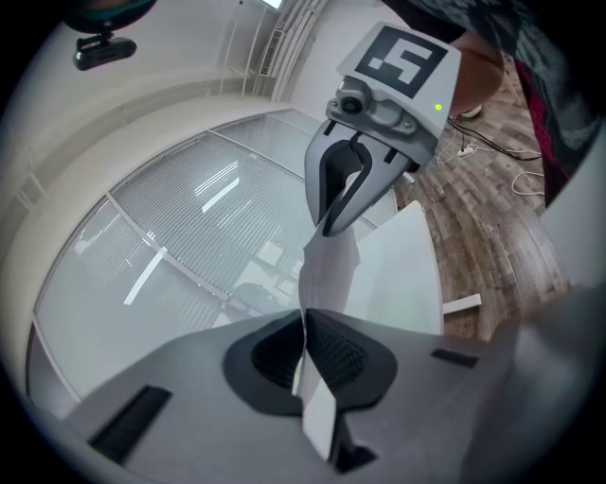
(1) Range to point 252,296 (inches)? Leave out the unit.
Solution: 21.9
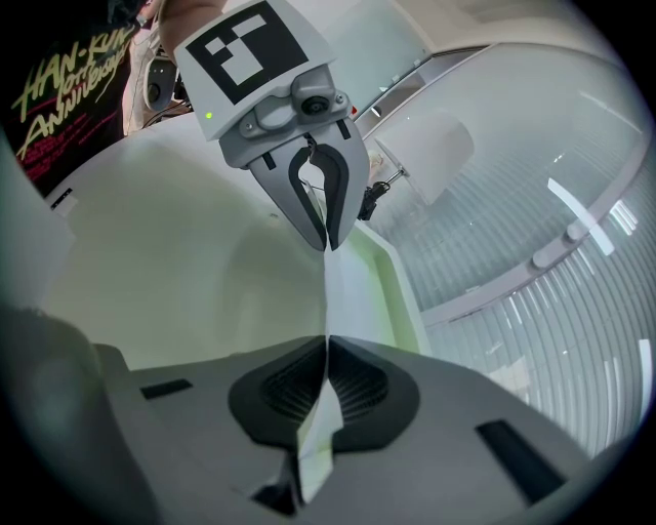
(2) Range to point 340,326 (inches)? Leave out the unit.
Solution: 7.0
